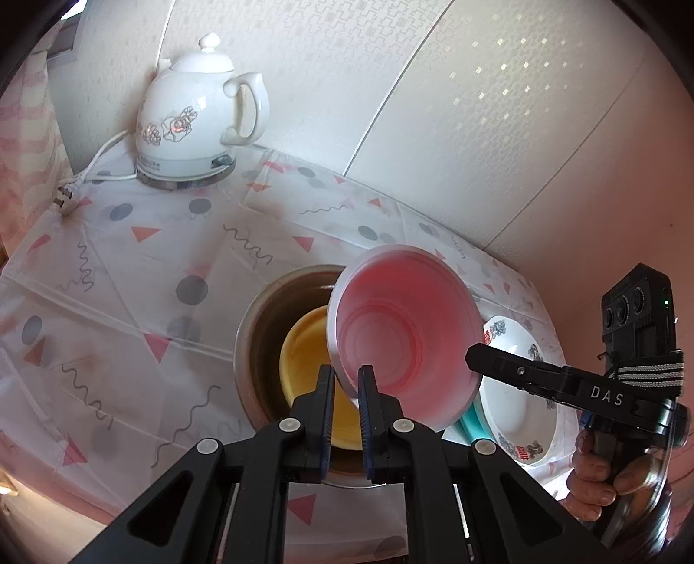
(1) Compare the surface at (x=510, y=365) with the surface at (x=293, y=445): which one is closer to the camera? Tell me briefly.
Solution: It looks like the surface at (x=293, y=445) is nearer.
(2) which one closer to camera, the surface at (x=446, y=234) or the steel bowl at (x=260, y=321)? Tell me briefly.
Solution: It's the steel bowl at (x=260, y=321).
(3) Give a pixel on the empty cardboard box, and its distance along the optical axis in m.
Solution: I can't answer that: there isn't an empty cardboard box in the photo.
